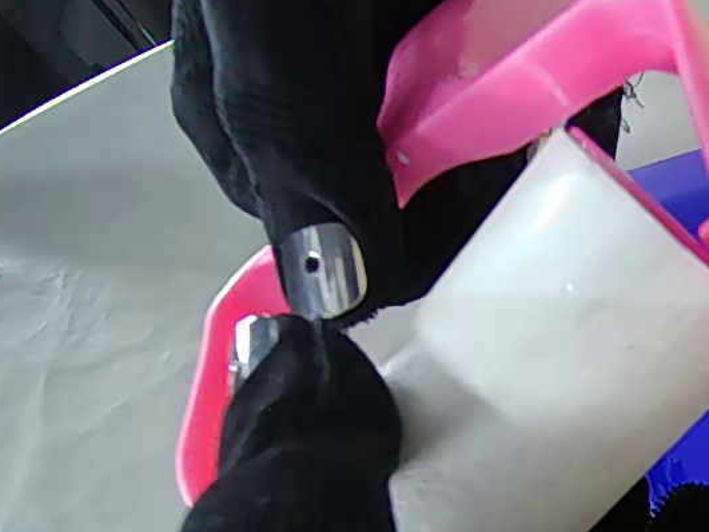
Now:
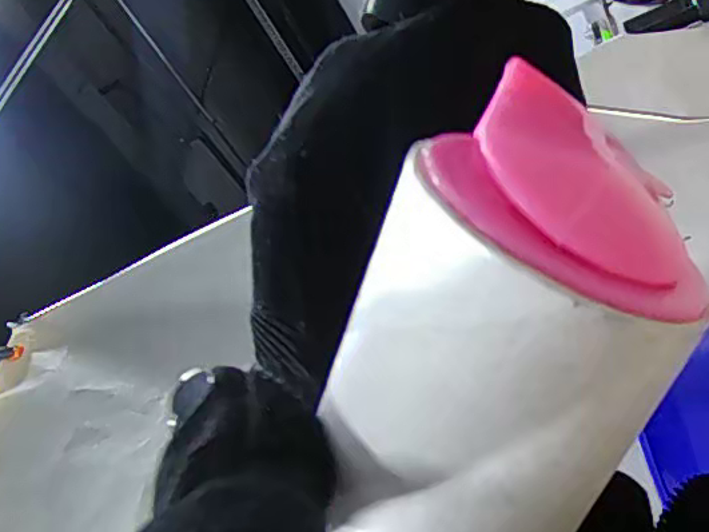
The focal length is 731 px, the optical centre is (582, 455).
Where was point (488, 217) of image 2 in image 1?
moved
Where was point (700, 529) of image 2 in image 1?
moved
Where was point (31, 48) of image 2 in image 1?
out of view
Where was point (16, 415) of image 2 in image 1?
out of view
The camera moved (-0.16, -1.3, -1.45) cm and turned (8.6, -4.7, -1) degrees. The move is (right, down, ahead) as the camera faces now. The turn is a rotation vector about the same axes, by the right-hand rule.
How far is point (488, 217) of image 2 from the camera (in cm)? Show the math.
Match in image 1: it moved, so can't triangulate
Estimated depth ≈ 8.1 cm
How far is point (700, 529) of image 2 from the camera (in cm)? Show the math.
Match in image 1: it moved, so can't triangulate
Estimated depth ≈ 13.0 cm
